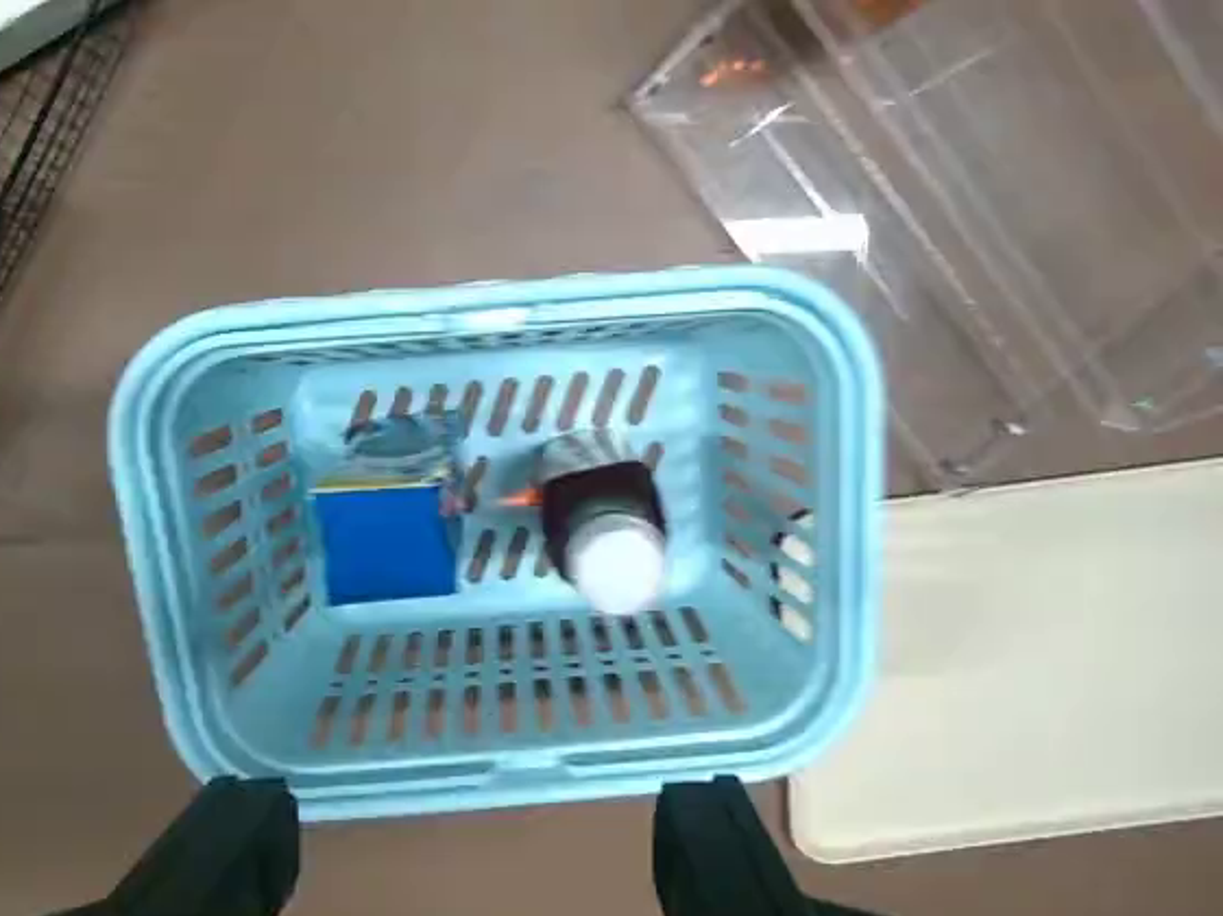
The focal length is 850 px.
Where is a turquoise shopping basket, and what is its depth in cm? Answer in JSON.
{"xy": [489, 696], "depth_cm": 45.0}
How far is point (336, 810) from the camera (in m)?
0.390
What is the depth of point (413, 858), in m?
0.603
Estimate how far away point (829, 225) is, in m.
0.502
